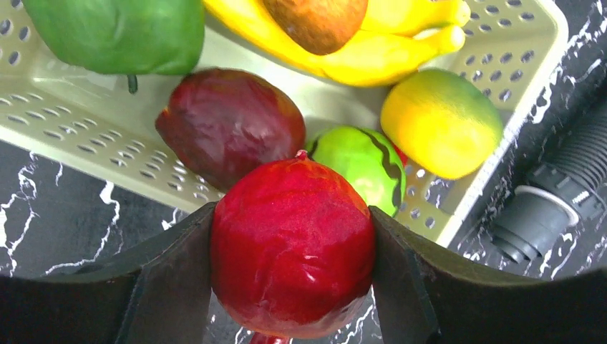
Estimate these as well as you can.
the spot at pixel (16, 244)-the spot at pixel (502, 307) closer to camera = spot at pixel (502, 307)
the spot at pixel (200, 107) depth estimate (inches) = 6.6
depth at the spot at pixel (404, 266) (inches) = 3.6
